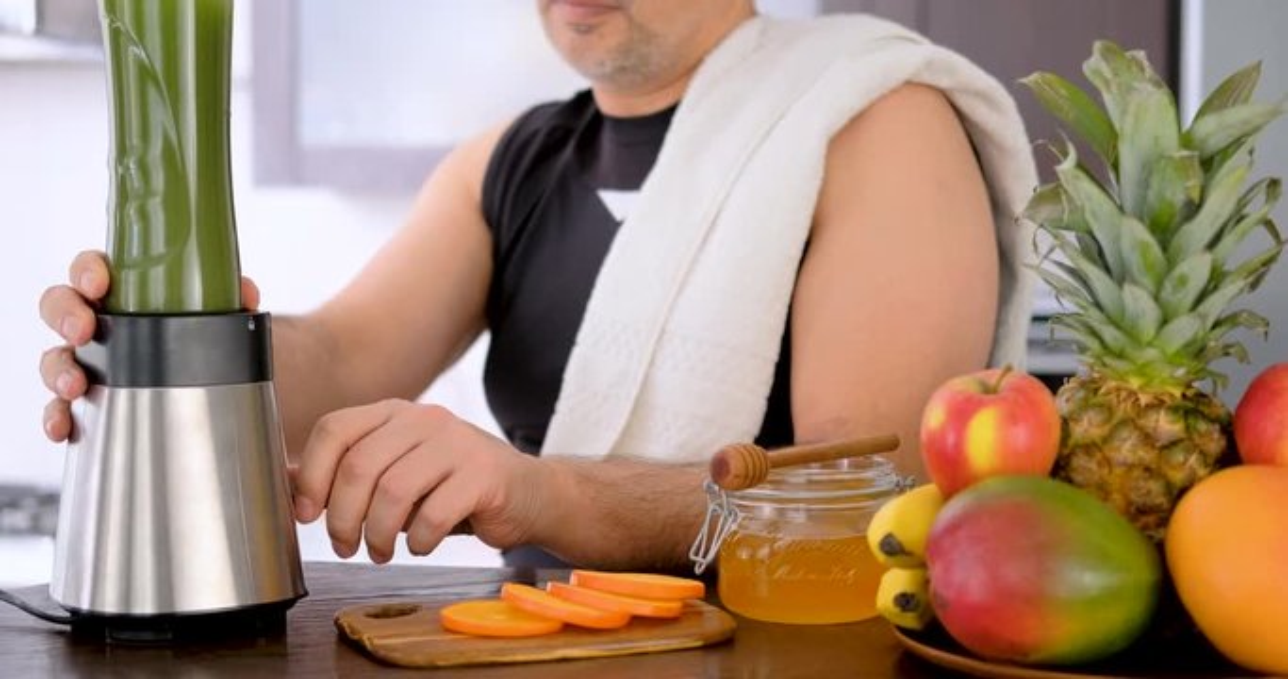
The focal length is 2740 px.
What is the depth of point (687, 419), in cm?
231.0
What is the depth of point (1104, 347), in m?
1.599
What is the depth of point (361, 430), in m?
1.755
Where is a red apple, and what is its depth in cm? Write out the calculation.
Pixel: (989, 429)
Opposite edges: (923, 447), (1055, 410)
Span in pixels = √((1055 − 923)² + (447 − 410)²) = 137 px
Actual span ≈ 7.7 cm
Depth = focal length × actual span / span in pixels = 2740 × 7.7 / 137 = 154.0 cm
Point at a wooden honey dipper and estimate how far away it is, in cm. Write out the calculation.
Pixel: (762, 461)
Opposite edges: (711, 470), (898, 440)
Span in pixels = √((898 − 711)² + (470 − 440)²) = 189 px
Actual span ≈ 11.1 cm
Depth = focal length × actual span / span in pixels = 2740 × 11.1 / 189 = 160.9 cm
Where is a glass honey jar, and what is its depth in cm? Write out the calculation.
Pixel: (800, 542)
Opposite edges: (717, 579), (906, 483)
Span in pixels = √((906 − 717)² + (579 − 483)²) = 212 px
Actual span ≈ 12.9 cm
Depth = focal length × actual span / span in pixels = 2740 × 12.9 / 212 = 166.7 cm
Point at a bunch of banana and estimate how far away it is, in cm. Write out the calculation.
Pixel: (906, 555)
Opposite edges: (902, 627), (909, 491)
Span in pixels = √((909 − 902)² + (627 − 491)²) = 136 px
Actual span ≈ 7.6 cm
Depth = focal length × actual span / span in pixels = 2740 × 7.6 / 136 = 153.1 cm
